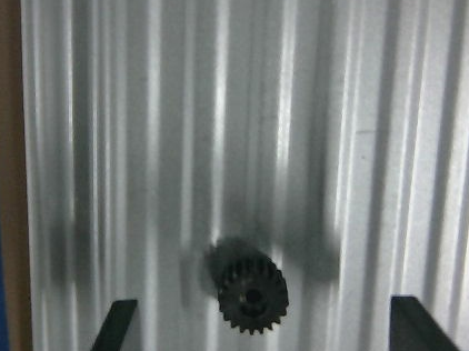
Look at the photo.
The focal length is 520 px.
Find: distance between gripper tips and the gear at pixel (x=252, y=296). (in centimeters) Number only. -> 0.7
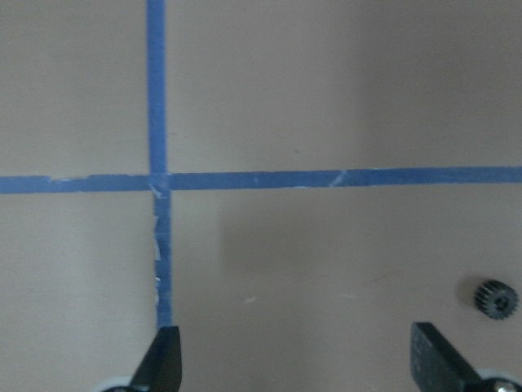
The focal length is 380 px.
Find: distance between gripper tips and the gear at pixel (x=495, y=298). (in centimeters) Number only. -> 14.0
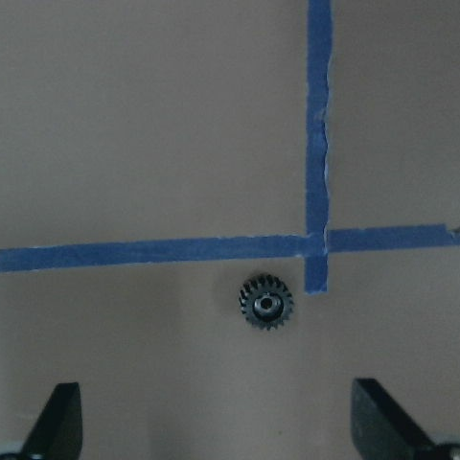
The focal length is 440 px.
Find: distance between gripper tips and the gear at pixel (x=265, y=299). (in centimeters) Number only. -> 4.9
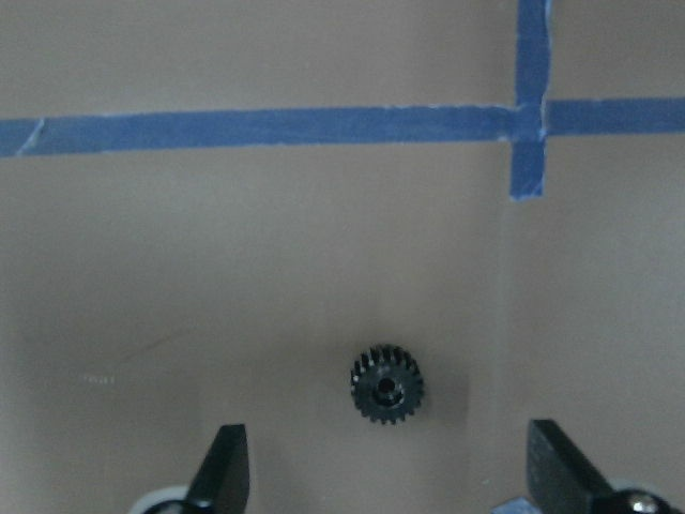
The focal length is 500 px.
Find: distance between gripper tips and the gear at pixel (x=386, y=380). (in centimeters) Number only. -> 2.3
